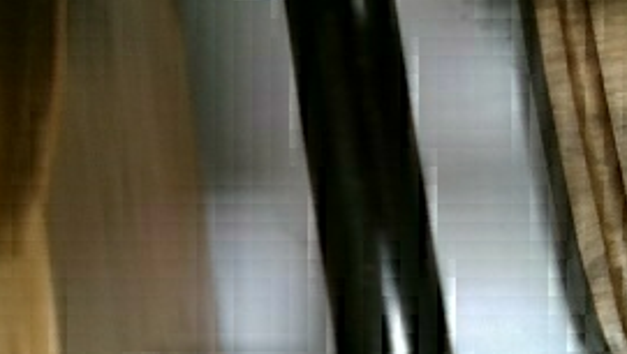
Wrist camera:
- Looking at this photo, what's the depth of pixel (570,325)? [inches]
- 8.1 inches
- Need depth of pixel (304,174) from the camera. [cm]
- 22.0 centimeters
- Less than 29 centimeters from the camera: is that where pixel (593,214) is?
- yep
